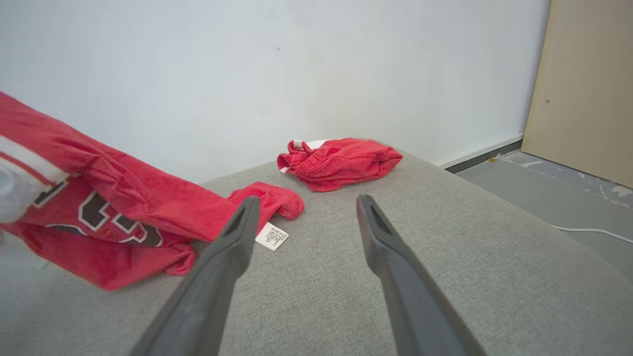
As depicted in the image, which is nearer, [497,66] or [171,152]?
[171,152]

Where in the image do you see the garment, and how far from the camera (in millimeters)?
(123, 197), 198 millimeters

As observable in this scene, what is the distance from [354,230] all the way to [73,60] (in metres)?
0.646

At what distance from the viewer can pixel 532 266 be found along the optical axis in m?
0.203

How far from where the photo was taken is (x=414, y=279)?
73 millimetres

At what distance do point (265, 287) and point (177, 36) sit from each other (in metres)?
0.561

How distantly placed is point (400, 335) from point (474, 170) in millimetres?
1076

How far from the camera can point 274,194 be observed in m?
0.304

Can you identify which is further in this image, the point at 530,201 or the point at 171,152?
the point at 530,201

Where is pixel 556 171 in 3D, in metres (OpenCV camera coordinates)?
(0.876, -0.090, 0.856)

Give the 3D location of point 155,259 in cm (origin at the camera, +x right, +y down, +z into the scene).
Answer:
(-16.5, 6.5, 24.3)

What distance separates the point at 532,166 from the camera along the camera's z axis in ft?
2.978

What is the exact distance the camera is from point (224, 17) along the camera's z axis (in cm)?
51.2

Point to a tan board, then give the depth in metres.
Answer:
(583, 89), 0.728 metres

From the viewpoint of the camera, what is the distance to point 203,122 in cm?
58.1

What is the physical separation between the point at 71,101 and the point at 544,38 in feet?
4.497

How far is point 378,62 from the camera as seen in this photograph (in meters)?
0.648

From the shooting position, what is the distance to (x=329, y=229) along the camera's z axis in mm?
276

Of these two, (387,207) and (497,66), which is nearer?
(387,207)
